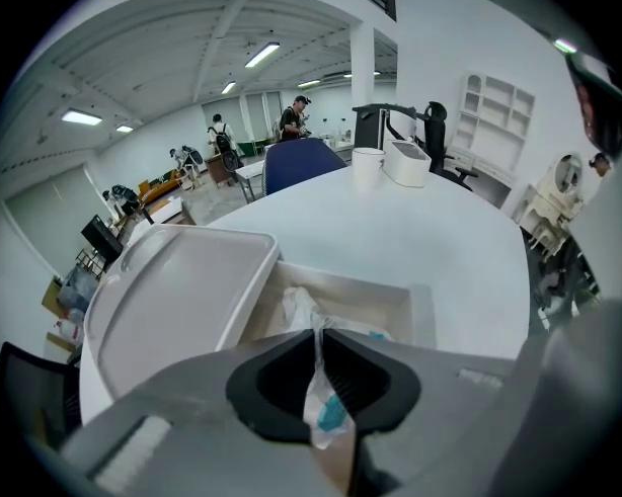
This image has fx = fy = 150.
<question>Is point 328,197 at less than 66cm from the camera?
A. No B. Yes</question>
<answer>B. Yes</answer>
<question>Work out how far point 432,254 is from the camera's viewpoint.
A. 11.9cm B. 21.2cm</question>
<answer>B. 21.2cm</answer>
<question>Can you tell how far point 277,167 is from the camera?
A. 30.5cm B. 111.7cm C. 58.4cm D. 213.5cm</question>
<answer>C. 58.4cm</answer>
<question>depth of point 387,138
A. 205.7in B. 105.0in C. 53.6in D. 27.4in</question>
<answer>C. 53.6in</answer>
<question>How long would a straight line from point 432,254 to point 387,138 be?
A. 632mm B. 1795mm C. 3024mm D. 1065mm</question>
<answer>B. 1795mm</answer>
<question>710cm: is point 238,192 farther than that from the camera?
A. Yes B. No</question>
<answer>B. No</answer>
